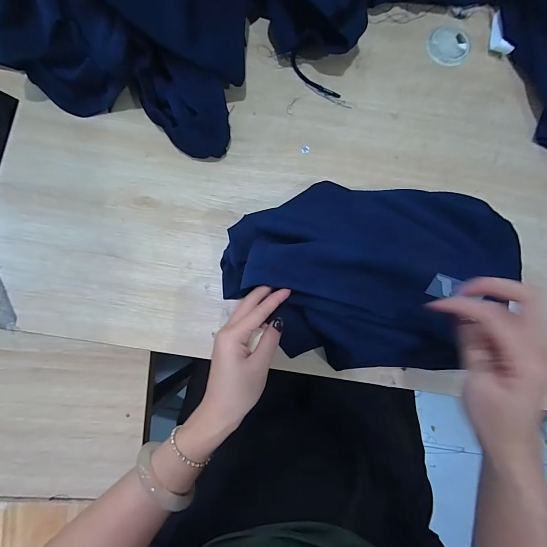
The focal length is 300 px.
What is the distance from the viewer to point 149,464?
27.4 centimetres

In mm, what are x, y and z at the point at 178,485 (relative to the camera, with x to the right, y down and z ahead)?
(-87, 195, 274)

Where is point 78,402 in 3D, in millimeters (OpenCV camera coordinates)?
(-265, 176, 405)

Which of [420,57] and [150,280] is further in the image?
[420,57]

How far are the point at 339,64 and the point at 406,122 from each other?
0.130m

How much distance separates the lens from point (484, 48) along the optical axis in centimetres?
43.7

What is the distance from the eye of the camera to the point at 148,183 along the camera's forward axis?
403 millimetres

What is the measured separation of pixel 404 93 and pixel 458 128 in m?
0.093

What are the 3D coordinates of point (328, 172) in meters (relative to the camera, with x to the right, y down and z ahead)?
(0.077, -0.141, 0.416)

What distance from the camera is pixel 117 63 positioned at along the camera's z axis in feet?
1.155

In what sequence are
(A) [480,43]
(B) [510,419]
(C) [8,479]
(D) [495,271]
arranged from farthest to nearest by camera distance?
(A) [480,43], (C) [8,479], (D) [495,271], (B) [510,419]

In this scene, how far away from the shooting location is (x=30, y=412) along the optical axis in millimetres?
403

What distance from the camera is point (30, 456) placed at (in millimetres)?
396

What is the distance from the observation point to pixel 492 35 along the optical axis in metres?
0.441

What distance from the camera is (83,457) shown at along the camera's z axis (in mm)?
396

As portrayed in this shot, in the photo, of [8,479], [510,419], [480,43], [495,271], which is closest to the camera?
[510,419]

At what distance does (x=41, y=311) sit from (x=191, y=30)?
38.4 cm

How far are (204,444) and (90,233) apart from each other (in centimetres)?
30.4

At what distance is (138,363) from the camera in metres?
0.409

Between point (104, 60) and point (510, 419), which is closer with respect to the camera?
point (510, 419)

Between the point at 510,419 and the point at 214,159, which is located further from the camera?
the point at 214,159

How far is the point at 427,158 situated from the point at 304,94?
19.8 cm

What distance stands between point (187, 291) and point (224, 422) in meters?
0.175
